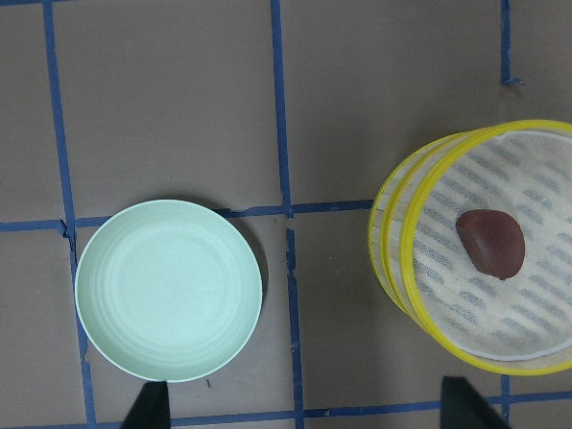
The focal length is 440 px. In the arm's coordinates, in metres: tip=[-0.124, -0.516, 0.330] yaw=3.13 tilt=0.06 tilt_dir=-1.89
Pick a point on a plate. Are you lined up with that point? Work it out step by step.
Plate: pixel (170, 285)
Spot straight below the gripper: (275, 266)
Gap right in the image ≈ -0.119 m
Gap up in the image ≈ -0.019 m
Image right, in the arm's axes = (cos(yaw), sin(yaw)) = (cos(3.13), sin(3.13)) = (-1.000, 0.012)
Image up, in the arm's axes = (-sin(yaw), cos(yaw)) = (-0.012, -1.000)
Move = gap right * image right + gap up * image up = -0.119 * (-1.000, 0.012) + (-0.019) * (-0.012, -1.000) = (0.119, 0.018) m
New position = tip + move = (-0.124, -0.516) + (0.119, 0.018) = (-0.005, -0.498) m
Distance to move = sqrt(0.119^2 + 0.018^2) = 0.120 m
Lined up (within 0.02 m)? 0.120 >= 0.02, so no
